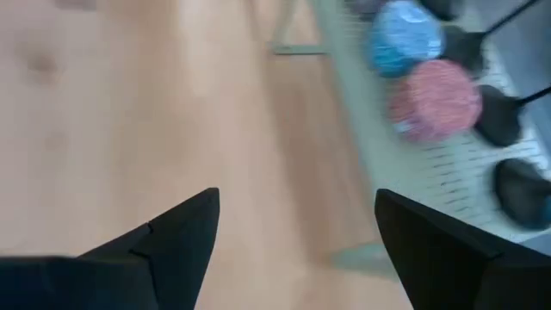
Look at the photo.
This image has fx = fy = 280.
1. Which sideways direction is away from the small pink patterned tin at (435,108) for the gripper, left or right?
left
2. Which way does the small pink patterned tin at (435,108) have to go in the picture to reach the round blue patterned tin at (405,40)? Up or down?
up
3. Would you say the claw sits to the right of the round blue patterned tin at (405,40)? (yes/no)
no
